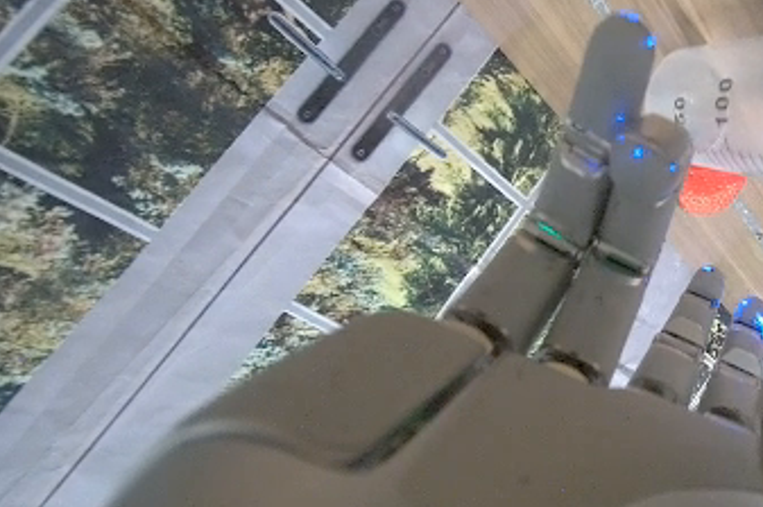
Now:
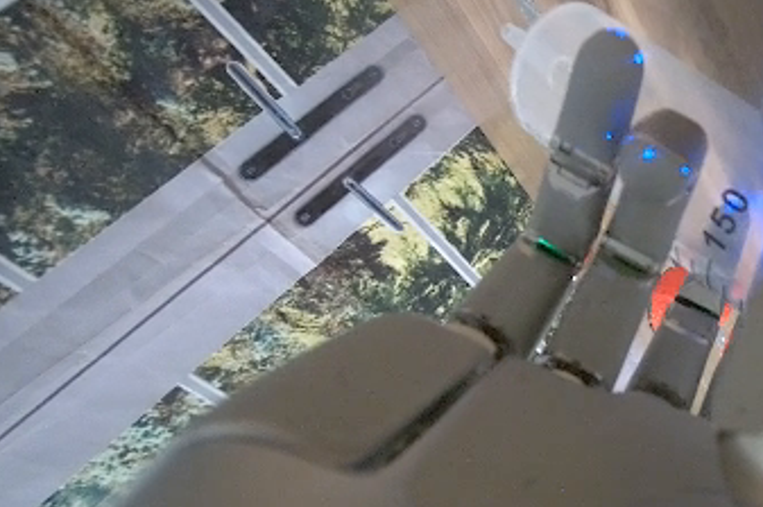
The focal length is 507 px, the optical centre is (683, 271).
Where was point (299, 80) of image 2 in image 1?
[333, 22]
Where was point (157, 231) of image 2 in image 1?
[243, 178]
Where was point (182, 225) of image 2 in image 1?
[261, 170]
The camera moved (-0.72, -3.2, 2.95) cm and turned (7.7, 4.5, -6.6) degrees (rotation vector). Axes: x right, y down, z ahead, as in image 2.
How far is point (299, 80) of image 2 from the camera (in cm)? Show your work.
In image 1: (333, 22)
Lens distortion: small, but non-square pixels can throw off triangulation
Depth: about 39.4 cm
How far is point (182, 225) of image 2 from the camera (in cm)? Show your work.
In image 1: (261, 170)
Lens distortion: small, but non-square pixels can throw off triangulation
Depth: about 36.1 cm
